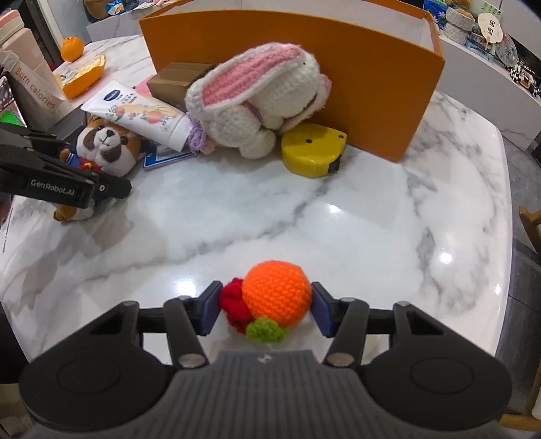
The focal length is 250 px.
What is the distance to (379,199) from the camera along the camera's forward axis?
0.197 meters

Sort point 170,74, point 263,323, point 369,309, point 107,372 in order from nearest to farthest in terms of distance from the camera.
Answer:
point 107,372, point 369,309, point 263,323, point 170,74

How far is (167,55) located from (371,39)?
8.26 inches

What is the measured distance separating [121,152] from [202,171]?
0.258ft

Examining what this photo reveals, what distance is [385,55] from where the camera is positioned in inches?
5.13

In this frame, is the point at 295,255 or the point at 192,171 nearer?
the point at 295,255

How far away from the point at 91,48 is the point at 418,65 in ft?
2.927

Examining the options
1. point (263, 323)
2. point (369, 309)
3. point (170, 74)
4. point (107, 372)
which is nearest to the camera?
point (107, 372)

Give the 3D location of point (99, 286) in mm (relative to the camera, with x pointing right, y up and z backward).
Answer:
(-139, -49, -174)

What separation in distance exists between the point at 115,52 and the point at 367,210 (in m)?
0.641

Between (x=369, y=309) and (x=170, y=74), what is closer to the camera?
(x=369, y=309)

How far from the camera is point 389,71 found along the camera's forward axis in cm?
13.9

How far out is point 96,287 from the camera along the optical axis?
17.4cm

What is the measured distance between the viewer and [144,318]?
8.4cm

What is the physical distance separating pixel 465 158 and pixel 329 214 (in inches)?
7.59

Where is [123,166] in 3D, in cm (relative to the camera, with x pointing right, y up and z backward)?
(-13.4, 5.7, -20.6)

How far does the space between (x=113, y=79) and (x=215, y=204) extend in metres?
0.369

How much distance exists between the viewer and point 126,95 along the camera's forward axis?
185 mm

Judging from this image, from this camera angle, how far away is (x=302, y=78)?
0.476 feet

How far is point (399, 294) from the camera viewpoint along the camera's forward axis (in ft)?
0.529

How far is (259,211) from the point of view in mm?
197

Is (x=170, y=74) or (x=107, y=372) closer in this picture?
(x=107, y=372)

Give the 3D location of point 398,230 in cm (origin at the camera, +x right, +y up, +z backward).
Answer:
(10.5, -0.2, -18.3)
